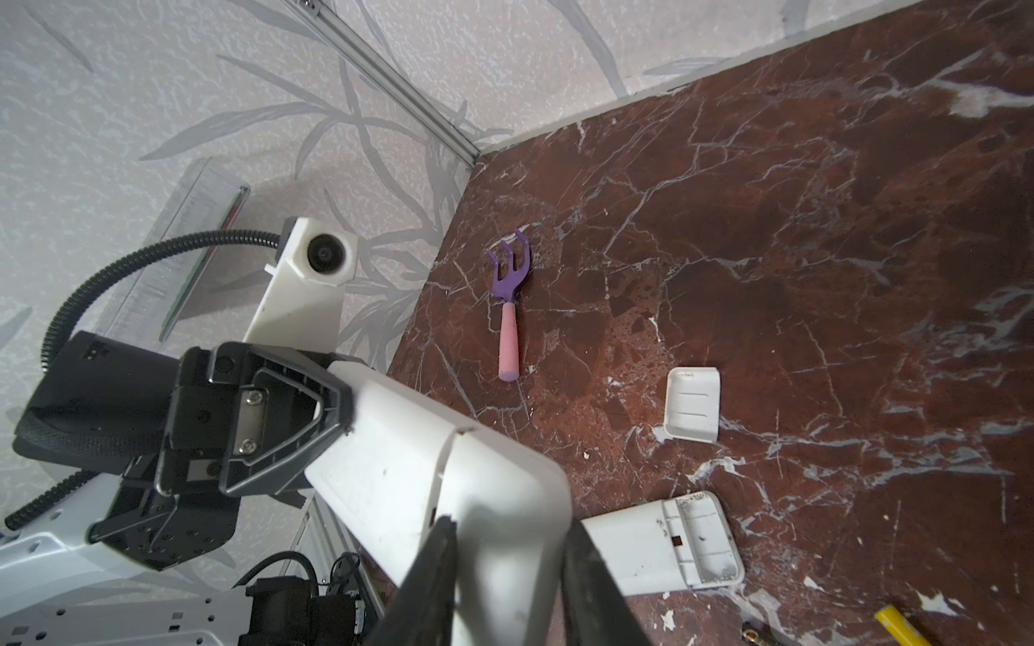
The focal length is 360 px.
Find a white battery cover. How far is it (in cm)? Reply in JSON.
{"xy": [692, 404], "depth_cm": 29.6}
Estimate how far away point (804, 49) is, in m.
0.341
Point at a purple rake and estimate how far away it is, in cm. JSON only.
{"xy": [509, 296], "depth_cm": 51.0}
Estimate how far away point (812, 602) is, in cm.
21.5
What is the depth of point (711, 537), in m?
0.251
